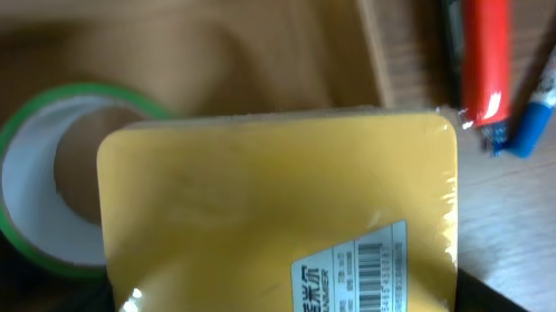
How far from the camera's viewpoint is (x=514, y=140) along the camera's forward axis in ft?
0.798

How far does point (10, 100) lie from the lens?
0.205 metres

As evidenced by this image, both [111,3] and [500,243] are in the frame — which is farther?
[500,243]

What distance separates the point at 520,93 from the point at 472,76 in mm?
64

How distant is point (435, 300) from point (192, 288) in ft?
0.183

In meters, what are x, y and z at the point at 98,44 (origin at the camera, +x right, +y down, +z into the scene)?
(-0.101, -0.063, 0.206)

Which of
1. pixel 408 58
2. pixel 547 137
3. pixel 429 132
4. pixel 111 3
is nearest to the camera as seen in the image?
pixel 429 132

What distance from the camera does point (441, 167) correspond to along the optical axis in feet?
0.257

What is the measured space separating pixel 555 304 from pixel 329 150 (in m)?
0.304

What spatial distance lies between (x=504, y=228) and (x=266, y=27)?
0.220 m

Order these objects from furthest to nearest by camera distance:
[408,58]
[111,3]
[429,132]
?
[408,58], [111,3], [429,132]

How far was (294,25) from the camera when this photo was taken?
21.7 cm

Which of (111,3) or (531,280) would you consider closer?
(111,3)

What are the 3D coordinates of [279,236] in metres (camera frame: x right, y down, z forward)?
(0.000, 0.018, 0.082)

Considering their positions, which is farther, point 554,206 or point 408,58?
point 554,206

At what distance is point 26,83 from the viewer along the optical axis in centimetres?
20.5

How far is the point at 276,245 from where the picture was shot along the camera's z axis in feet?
0.269

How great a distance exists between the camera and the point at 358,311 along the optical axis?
0.082 meters

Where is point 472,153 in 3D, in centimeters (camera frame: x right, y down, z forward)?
(13.6, -0.2, 24.8)

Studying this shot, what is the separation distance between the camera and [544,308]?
0.887 feet

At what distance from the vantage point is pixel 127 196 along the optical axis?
83 millimetres

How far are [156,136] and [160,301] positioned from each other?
0.125 ft

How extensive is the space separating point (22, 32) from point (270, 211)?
19.7 cm
